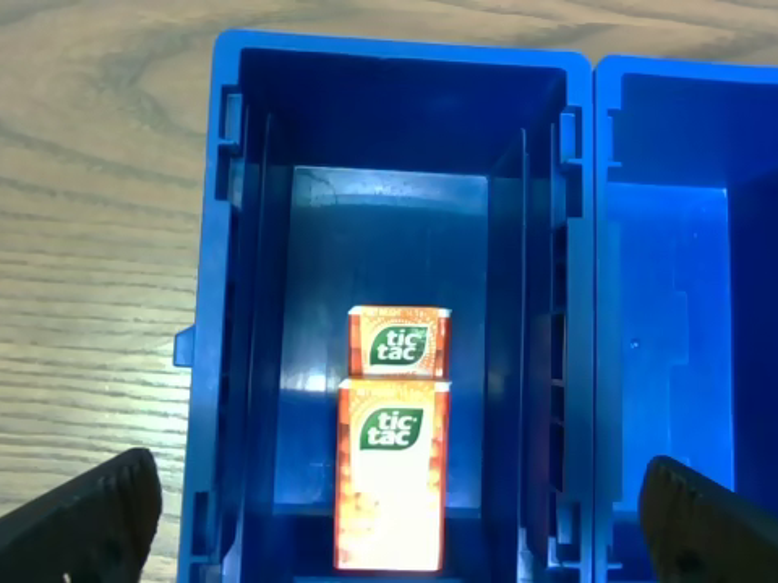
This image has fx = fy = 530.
Prompt: Alignment to the blue three-compartment tray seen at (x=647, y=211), two components please: lateral and vertical.
Options: left by 9.6 centimeters, up by 0.9 centimeters | right by 9.6 centimeters, up by 0.9 centimeters
Response: right by 9.6 centimeters, up by 0.9 centimeters

Prompt: whats the distance gripper tips -> the small orange rectangular candy box seen at (x=391, y=463)
Options: 6.1 centimeters | 1.6 centimeters | 3.2 centimeters
Response: 6.1 centimeters

Prompt: would 9.6 centimeters of forward travel leave the gripper short of the blue three-compartment tray
Options: No | Yes
Response: Yes

